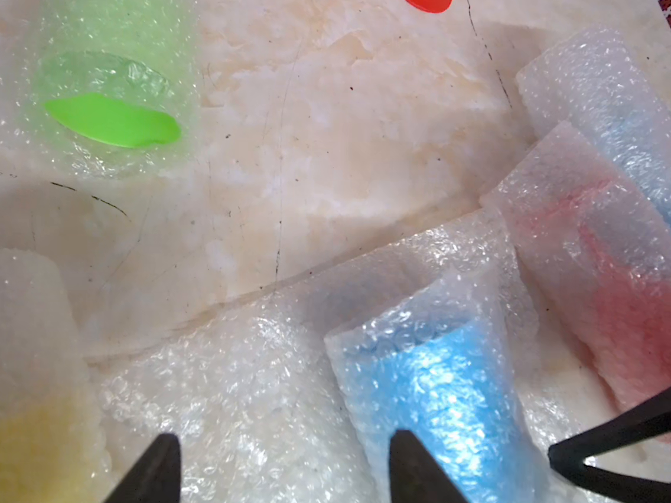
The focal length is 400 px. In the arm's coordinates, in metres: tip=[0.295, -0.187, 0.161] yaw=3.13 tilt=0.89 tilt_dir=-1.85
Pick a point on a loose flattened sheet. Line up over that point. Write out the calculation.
Loose flattened sheet: pixel (249, 398)
Where the gripper would land: (203, 420)
Error right in the image: about 0.026 m
Error up in the image: about 0.010 m
Image right, in the arm's axes = (cos(yaw), sin(yaw)) = (cos(3.13), sin(3.13)) = (-1.000, 0.012)
Image up, in the arm's axes = (-sin(yaw), cos(yaw)) = (-0.012, -1.000)
Move = error right * image right + error up * image up = 0.026 * (-1.000, 0.012) + 0.010 * (-0.012, -1.000) = (-0.026, -0.010) m
Target = tip + move = (0.295, -0.187) + (-0.026, -0.010) = (0.269, -0.197) m
Distance to move = sqrt((-0.026)^2 + (-0.010)^2) = 0.028 m
Lined up before the move (within 0.02 m)? 0.028 >= 0.02, so no
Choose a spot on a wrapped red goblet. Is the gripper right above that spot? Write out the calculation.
Wrapped red goblet: pixel (629, 294)
Where the gripper would land: (203, 420)
Error right in the image: about 0.279 m
Error up in the image: about 0.072 m
Image right, in the arm's axes = (cos(yaw), sin(yaw)) = (cos(3.13), sin(3.13)) = (-1.000, 0.012)
Image up, in the arm's axes = (-sin(yaw), cos(yaw)) = (-0.012, -1.000)
Move = error right * image right + error up * image up = 0.279 * (-1.000, 0.012) + 0.072 * (-0.012, -1.000) = (-0.280, -0.069) m
Target = tip + move = (0.295, -0.187) + (-0.280, -0.069) = (0.015, -0.256) m
Distance to move = sqrt((-0.280)^2 + (-0.069)^2) = 0.288 m
Lined up (within 0.02 m)? 0.288 >= 0.02, so no
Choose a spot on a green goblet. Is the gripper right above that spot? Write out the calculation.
Green goblet: pixel (114, 1)
Where the gripper would land: (203, 420)
Error right in the image: about -0.067 m
Error up in the image: about 0.183 m
Image right, in the arm's axes = (cos(yaw), sin(yaw)) = (cos(3.13), sin(3.13)) = (-1.000, 0.012)
Image up, in the arm's axes = (-sin(yaw), cos(yaw)) = (-0.012, -1.000)
Move = error right * image right + error up * image up = -0.067 * (-1.000, 0.012) + 0.183 * (-0.012, -1.000) = (0.065, -0.184) m
Target = tip + move = (0.295, -0.187) + (0.065, -0.184) = (0.360, -0.371) m
Distance to move = sqrt(0.065^2 + (-0.184)^2) = 0.195 m
Lined up (within 0.02 m)? 0.195 >= 0.02, so no
